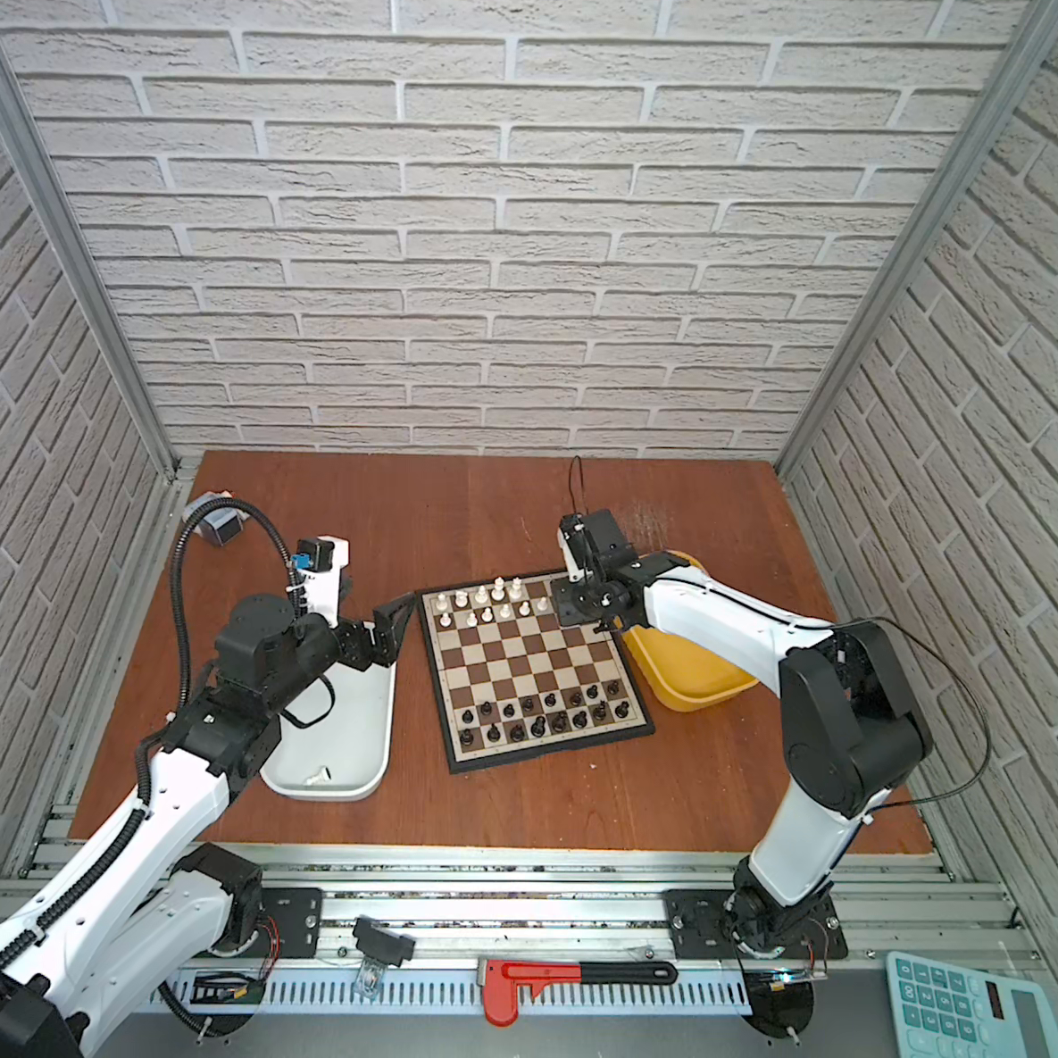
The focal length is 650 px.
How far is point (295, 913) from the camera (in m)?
0.76
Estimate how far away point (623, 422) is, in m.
1.22
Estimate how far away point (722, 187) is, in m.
0.89
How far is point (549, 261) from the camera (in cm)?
97.8
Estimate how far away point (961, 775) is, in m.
0.85
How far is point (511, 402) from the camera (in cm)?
118.3
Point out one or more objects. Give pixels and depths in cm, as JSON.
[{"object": "small black bracket", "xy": [375, 940], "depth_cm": 72.9}, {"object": "red black clamp tool", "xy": [503, 980], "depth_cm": 70.6}, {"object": "teal calculator", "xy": [941, 1008], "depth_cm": 70.1}]
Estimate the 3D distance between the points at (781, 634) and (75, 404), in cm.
98.2
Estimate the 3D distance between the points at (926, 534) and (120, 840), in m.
1.04
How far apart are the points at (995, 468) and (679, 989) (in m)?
0.73
